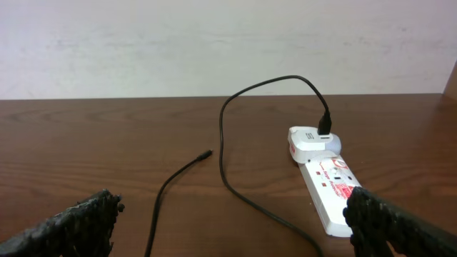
- If the white adapter were shoved to the right across the picture, would it head toward the edge or the middle?
Options: the middle | the edge
- the edge
- To slide the white adapter away from the centre of the photo, which side of it should you push on, left or right?
Options: right | left
- left
- To approach the black plug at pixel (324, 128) from its side facing away from the gripper, should you come in from the right or left, in the camera's view?
Options: right | left
- right
